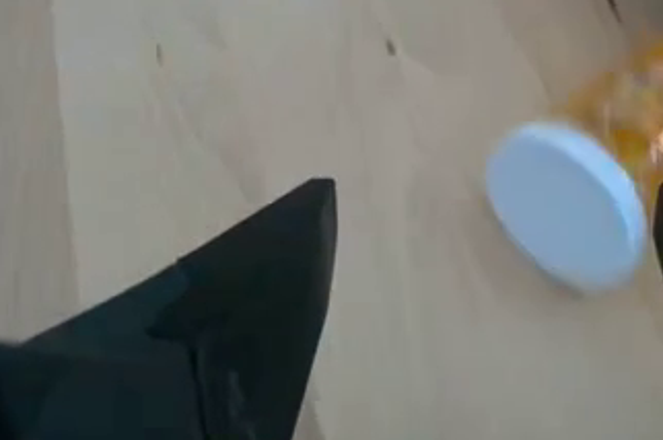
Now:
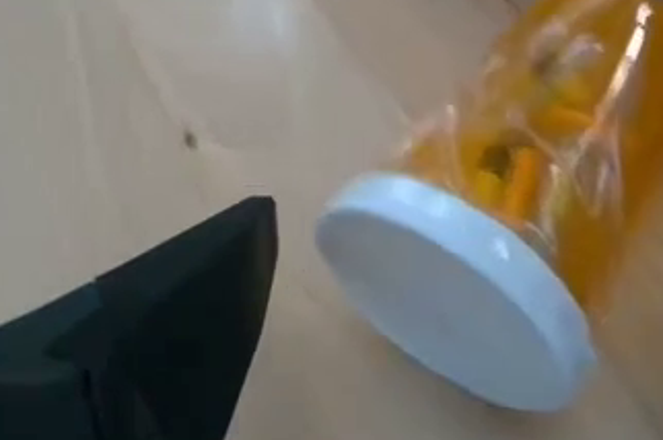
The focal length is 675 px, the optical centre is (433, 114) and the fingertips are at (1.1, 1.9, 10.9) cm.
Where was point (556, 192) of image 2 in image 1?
[652, 168]
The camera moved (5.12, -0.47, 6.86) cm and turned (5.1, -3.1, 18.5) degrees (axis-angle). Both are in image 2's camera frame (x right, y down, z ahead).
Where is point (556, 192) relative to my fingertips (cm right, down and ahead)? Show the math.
Same point in image 1: (652, 168)
Lens distortion: small
With the camera's turn undone = (652, 168) rotated by (-5.1, 3.1, -18.5) degrees = (710, 149)
Disparity in x = 710 − 556 = 154 px
Pixels from centre = 710 − 433 = 277 px
Depth = (focal length × move right − pixels from centre × move ahead) ÷ disparity = (675 × 5.12 − 277 × 6.86) ÷ 154 = (3456 − 1900.22) ÷ 154 = 1555.78 ÷ 154 = 10.1 cm
Right of the camera = (x − centre x) × depth ÷ focal length = (556 − 433) × 10.1 ÷ 675 = 1.8 cm
Down from the camera = (y − centre y) × depth ÷ focal length = (192 − 114) × 10.1 ÷ 675 = 1.2 cm
Offset = (right, down, depth) − fingertips = (1.8, 1.2, 10.1) − (1.1, 1.9, 10.9) = (0.7, -0.7, -0.8) cm
Between the fingers? yes
